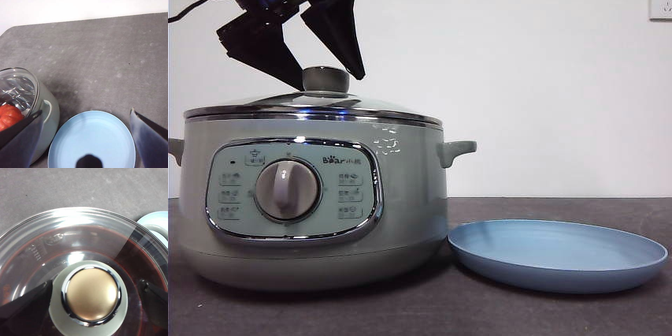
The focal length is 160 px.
What's the straight-line gap from fingertip to the knob at column 92, row 295, in centimeters? -> 1.6 cm
